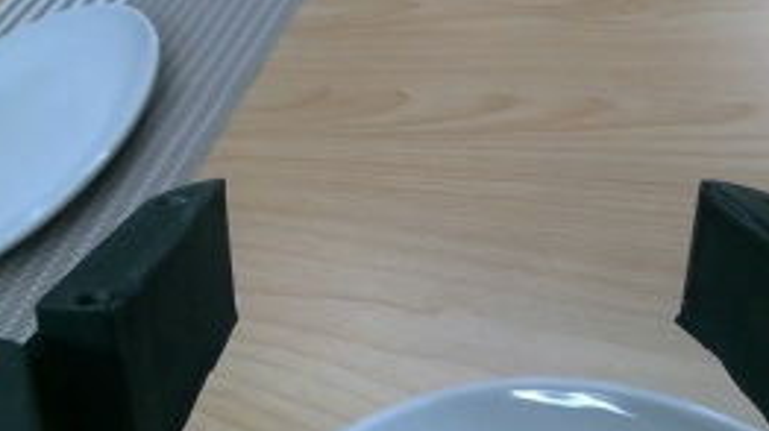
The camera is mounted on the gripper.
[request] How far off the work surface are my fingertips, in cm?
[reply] 9.6cm
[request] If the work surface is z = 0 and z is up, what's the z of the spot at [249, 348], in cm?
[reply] 0.0cm
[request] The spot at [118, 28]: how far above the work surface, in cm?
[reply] 1.5cm
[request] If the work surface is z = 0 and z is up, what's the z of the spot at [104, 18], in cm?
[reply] 1.7cm
